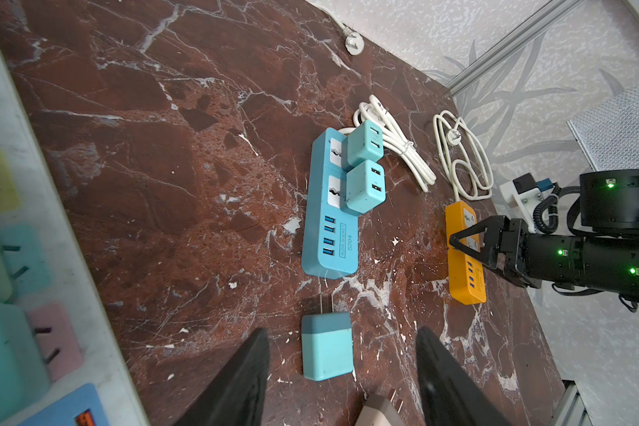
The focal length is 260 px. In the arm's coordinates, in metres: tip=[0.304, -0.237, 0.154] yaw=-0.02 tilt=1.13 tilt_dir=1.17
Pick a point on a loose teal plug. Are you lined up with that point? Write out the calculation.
Loose teal plug: at (327, 345)
Where the gripper would land if lowered vertically: (224, 348)
Gap right in the picture ≈ 0.076 m
Gap up in the picture ≈ 0.003 m
Picture right, in the arm's axes = (cos(yaw), sin(yaw)) = (cos(-0.02), sin(-0.02)) = (1.000, -0.020)
Picture up, in the arm's axes = (-sin(yaw), cos(yaw)) = (0.020, 1.000)
Move = gap right · picture right + gap up · picture up = 0.076 · (1.000, -0.020) + 0.003 · (0.020, 1.000) = (0.076, 0.001) m
Goal = tip + move = (0.304, -0.237) + (0.076, 0.001) = (0.380, -0.236) m
Distance to move = √(0.076² + 0.001²) = 0.076 m
Lined up (within 0.02 m)? 0.076 ≥ 0.02, so no
